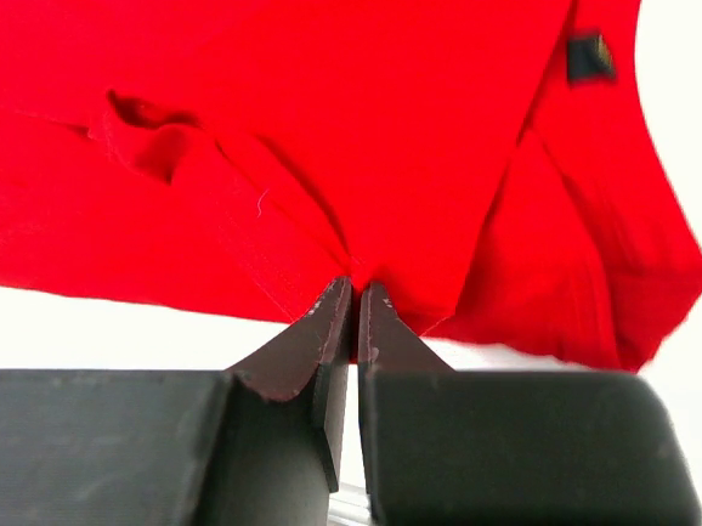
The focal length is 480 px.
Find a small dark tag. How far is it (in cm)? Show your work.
Location: (592, 56)
Opposite edges: (586, 32), (591, 80)
Size in pixels = √((591 - 586)² + (80 - 32)²) = 48 px
Physical size ≈ 1.8 cm
Depth = focal length · physical size / size in pixels = 480 · 1.8 / 48 = 18.0 cm
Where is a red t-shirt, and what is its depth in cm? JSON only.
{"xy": [354, 101], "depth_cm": 21.3}
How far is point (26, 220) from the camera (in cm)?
30.3
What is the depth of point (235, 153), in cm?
23.3
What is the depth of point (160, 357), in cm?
29.1
